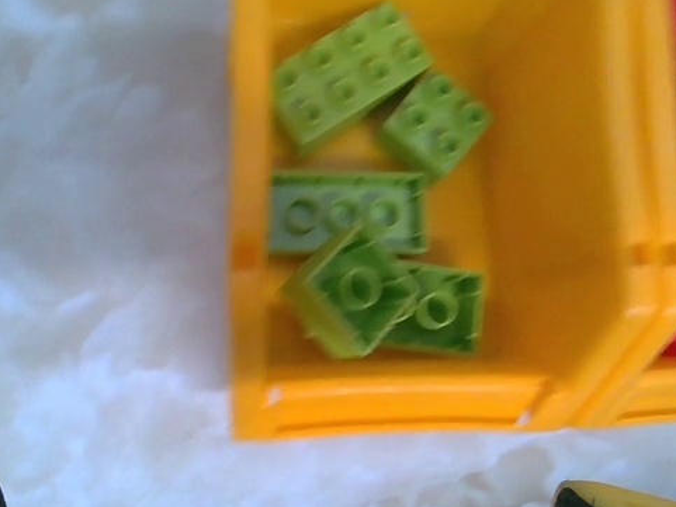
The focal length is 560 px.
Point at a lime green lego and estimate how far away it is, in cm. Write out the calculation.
Location: (350, 70)
Opposite edges: (321, 39), (369, 110)
Span in pixels = √((369 − 321)² + (110 − 39)²) = 86 px
True span ≈ 3.3 cm
Distance from the camera = focal length × true span / span in pixels = 560 × 3.3 / 86 = 21.5 cm
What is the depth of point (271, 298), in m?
0.221
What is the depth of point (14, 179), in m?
0.218
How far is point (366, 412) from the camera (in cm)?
18.7
